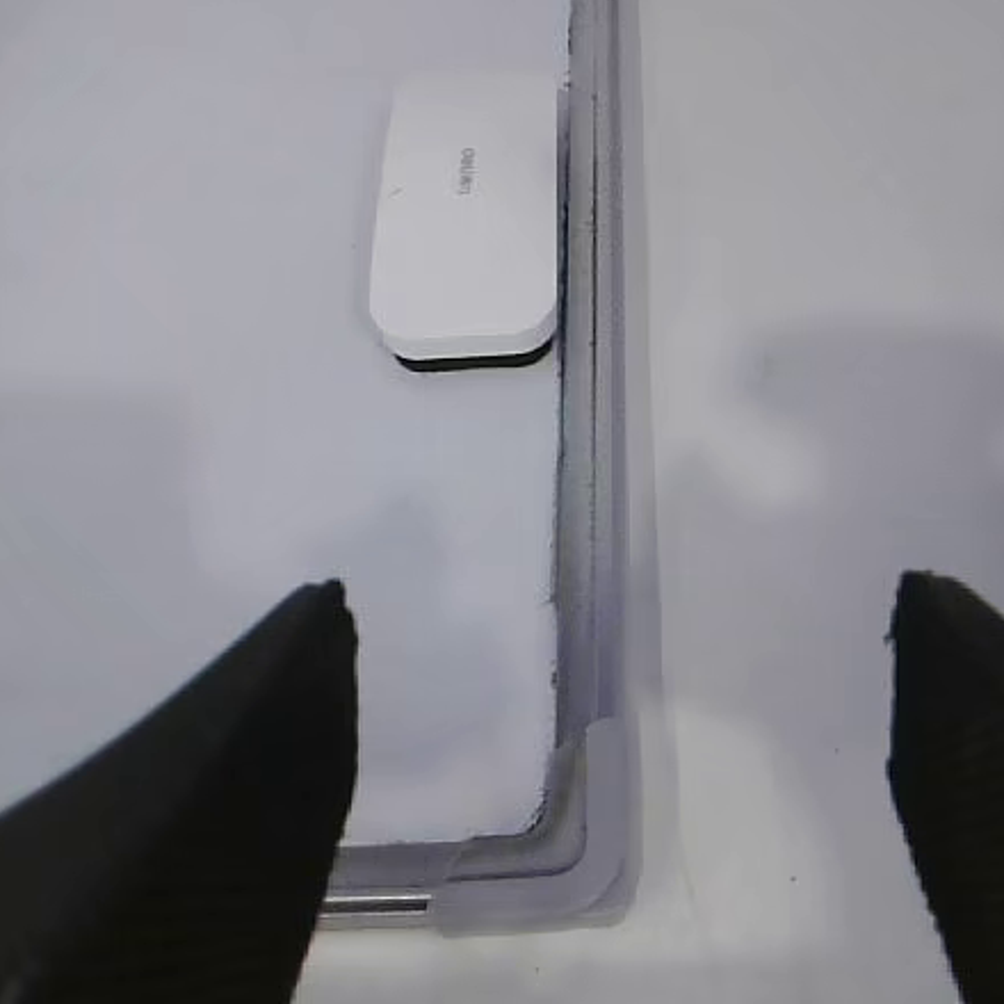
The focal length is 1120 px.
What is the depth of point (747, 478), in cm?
36.1
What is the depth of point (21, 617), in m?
0.336
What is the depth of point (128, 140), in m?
0.463
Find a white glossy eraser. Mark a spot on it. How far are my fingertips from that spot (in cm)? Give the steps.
Where the fingertips would meet: pixel (620, 649), depth ~ 12.1 cm
White glossy eraser: pixel (466, 245), depth ~ 38.6 cm
Ahead = object depth - fingertip depth = 38.6 - 12.1 = 26.5 cm
Right of the fingertips ~ -5.6 cm
Down from the fingertips ~ -8.4 cm
Distance = sqrt(ahead**2 + right**2 + down**2) = sqrt(26.5**2 + (-5.6)**2 + (-8.4)**2) = 28.4 cm
